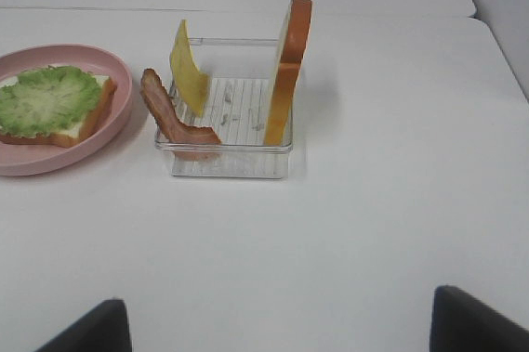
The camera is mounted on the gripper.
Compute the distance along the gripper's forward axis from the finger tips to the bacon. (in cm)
Along the gripper's pointing direction, the bacon lies ahead of the fingertips by 35.5 cm.

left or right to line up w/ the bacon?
The side of the gripper that the bacon is on is the left.

